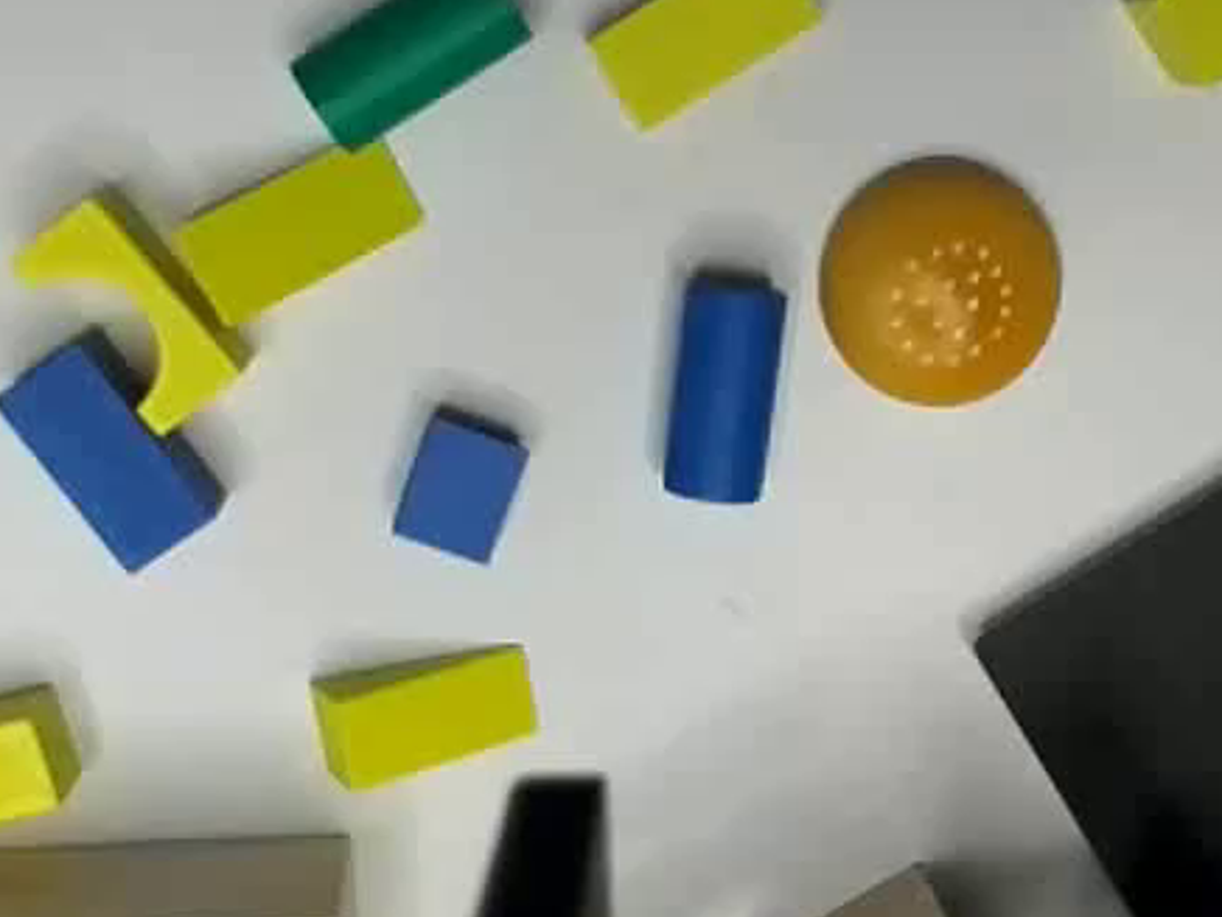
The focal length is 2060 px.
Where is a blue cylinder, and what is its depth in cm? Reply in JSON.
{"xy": [721, 408], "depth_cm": 58.0}
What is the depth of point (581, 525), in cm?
61.4
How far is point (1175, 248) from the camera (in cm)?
61.1
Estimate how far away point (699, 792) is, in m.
0.643
